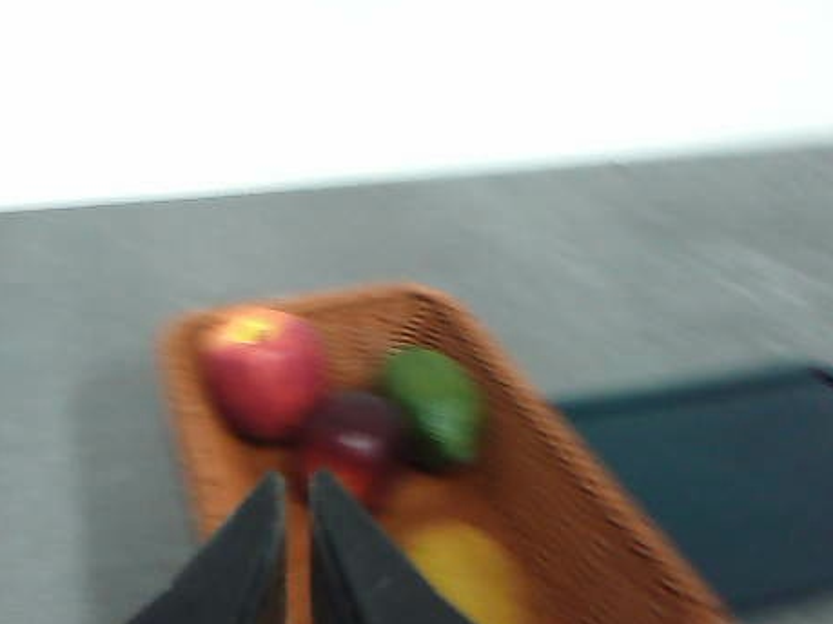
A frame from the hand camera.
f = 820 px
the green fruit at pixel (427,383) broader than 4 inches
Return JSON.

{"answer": false}

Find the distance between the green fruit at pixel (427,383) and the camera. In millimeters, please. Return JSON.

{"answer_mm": 460}

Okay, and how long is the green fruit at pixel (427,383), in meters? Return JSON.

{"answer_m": 0.07}

